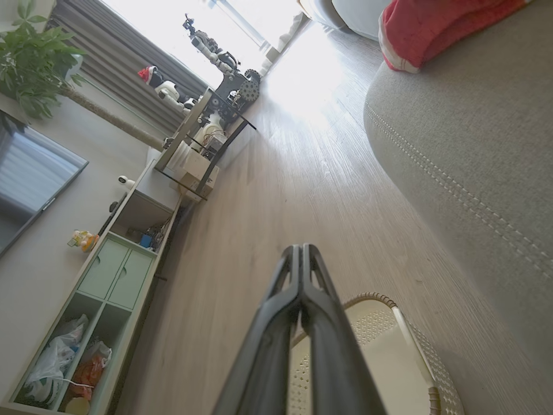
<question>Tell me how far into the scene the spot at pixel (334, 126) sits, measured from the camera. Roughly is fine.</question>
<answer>1.3m.</answer>
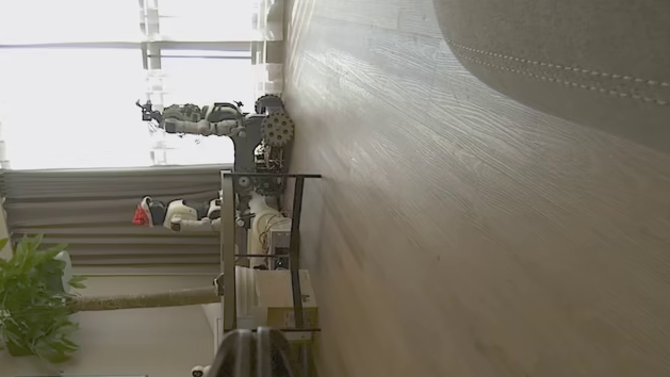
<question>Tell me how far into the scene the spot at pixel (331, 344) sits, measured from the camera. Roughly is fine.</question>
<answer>2.4m.</answer>
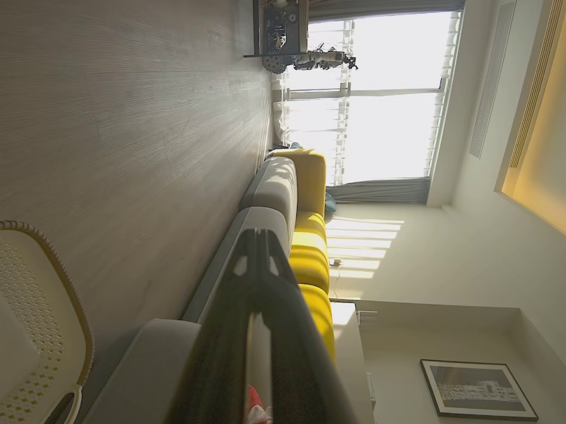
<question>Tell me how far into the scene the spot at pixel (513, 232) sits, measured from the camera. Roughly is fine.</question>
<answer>3.1m.</answer>
